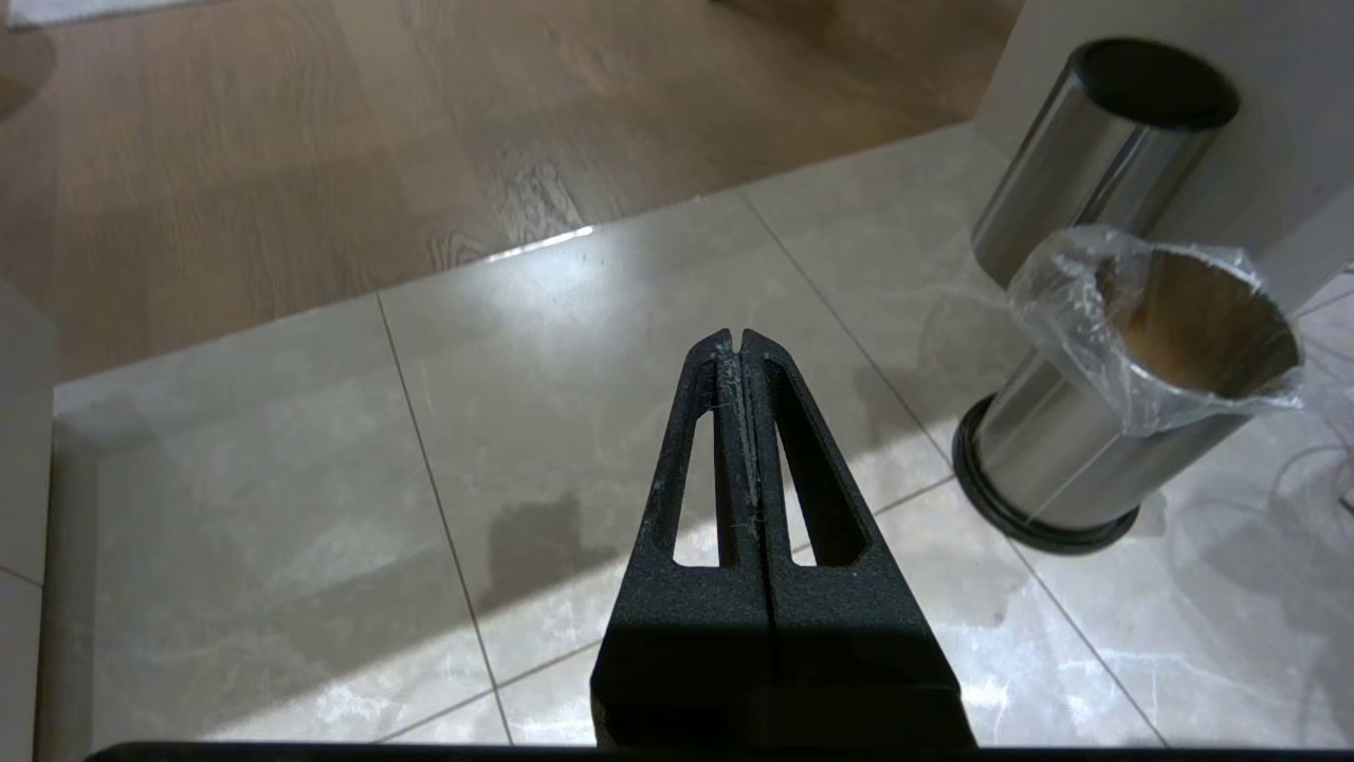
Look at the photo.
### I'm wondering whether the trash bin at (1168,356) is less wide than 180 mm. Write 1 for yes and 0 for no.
0

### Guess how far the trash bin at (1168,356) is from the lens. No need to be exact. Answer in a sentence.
In this image, the depth of the trash bin at (1168,356) is roughly 766 mm.

